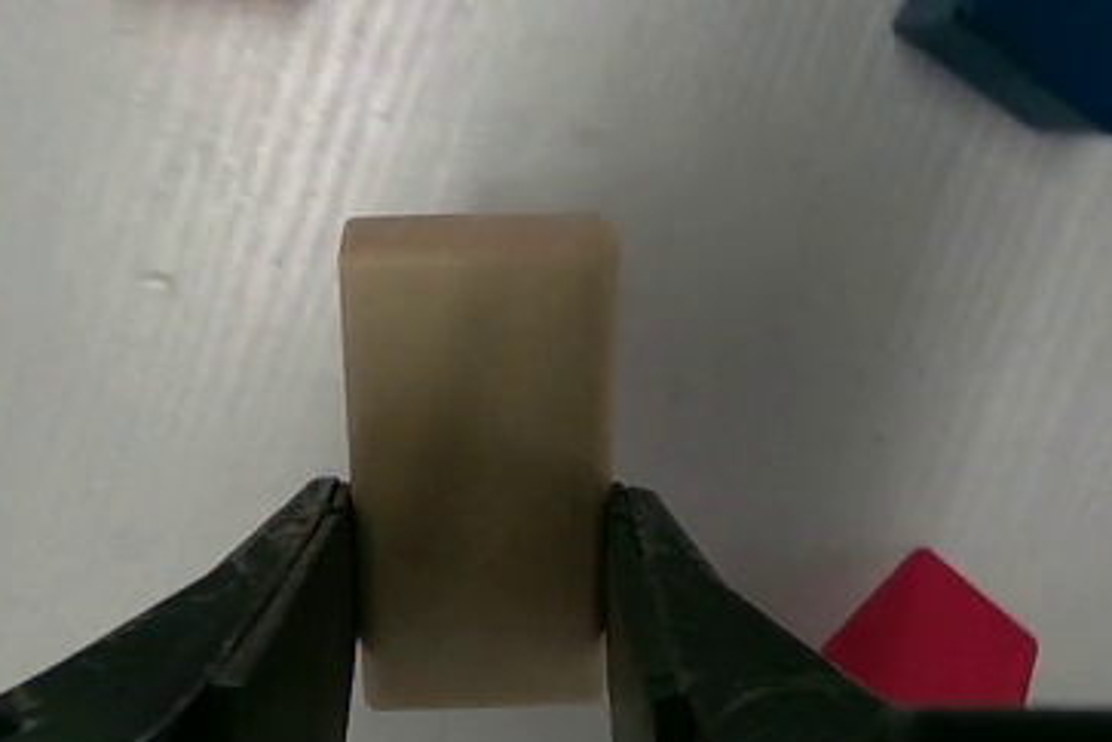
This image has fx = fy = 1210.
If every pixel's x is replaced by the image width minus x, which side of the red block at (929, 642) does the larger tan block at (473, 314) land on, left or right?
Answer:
right
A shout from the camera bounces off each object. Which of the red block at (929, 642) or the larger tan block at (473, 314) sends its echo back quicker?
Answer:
the larger tan block
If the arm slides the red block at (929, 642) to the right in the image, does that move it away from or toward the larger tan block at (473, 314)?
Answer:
away from
